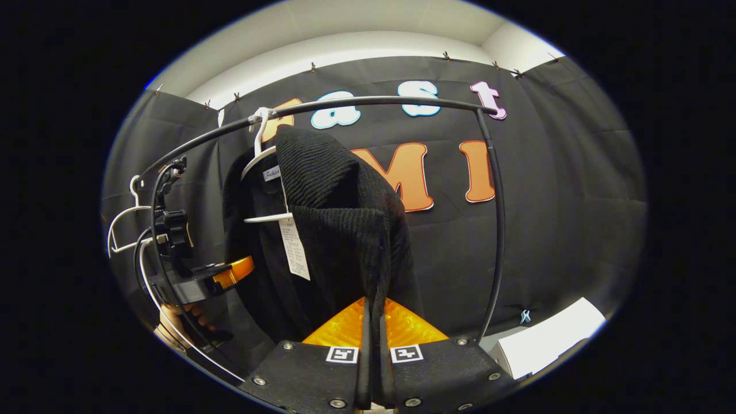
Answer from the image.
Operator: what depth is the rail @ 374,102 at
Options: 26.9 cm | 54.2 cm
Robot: 26.9 cm
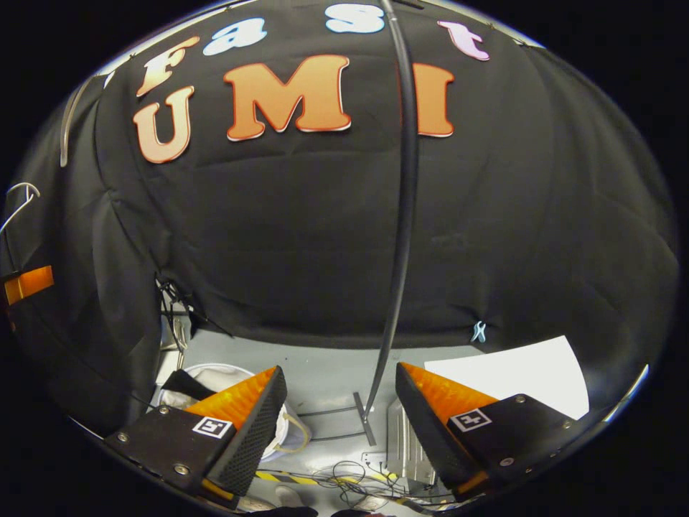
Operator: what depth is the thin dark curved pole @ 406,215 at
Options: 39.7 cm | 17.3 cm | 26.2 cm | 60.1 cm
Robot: 26.2 cm
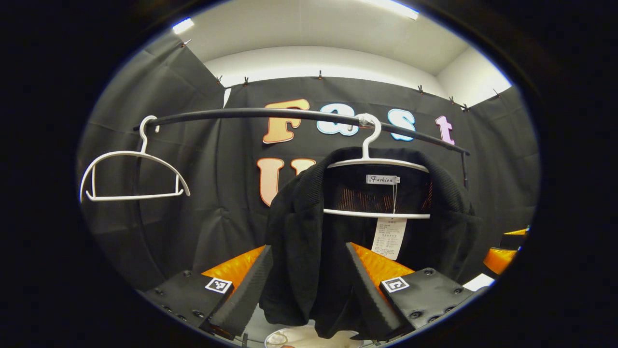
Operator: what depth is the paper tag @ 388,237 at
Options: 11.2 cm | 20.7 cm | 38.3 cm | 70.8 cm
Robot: 20.7 cm
